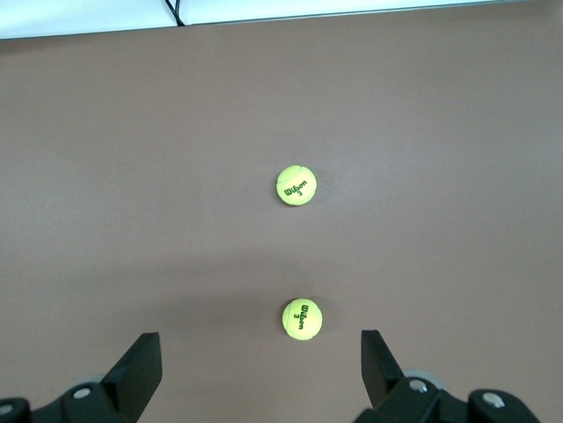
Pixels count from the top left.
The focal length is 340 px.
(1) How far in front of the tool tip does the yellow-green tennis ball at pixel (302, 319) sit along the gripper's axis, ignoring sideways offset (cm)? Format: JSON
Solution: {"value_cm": 38.2}
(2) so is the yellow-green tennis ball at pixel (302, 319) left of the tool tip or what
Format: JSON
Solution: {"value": false}
